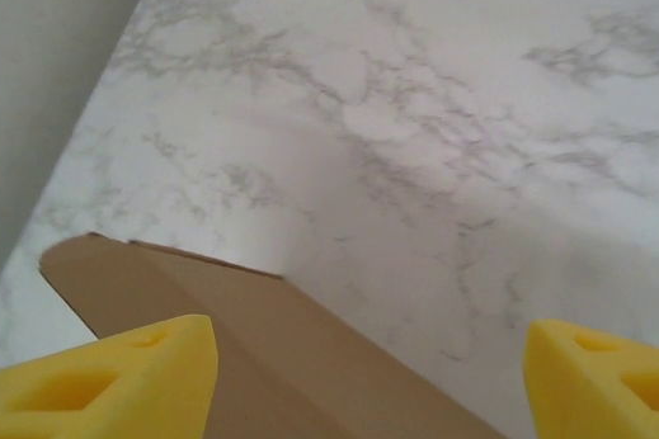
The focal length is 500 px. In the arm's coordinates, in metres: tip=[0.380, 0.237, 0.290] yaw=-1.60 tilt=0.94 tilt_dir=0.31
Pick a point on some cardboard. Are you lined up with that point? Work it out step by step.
Cardboard: pixel (304, 381)
Going straight down, the gripper lands at: (550, 369)
Error right in the image ≈ -0.098 m
Error up in the image ≈ -0.008 m
Image right, in the arm's axes = (cos(yaw), sin(yaw)) = (cos(-1.60), sin(-1.60)) = (-0.029, -1.000)
Image up, in the arm's axes = (-sin(yaw), cos(yaw)) = (1.000, -0.029)
Move = error right * image right + error up * image up = -0.098 * (-0.029, -1.000) + (-0.008) * (1.000, -0.029) = (-0.005, 0.098) m
Target = tip + move = (0.380, 0.237) + (-0.005, 0.098) = (0.375, 0.335) m
Length of the move = sqrt((-0.005)^2 + 0.098^2) = 0.098 m
Lined up (within 0.02 m)? 0.098 >= 0.02, so no
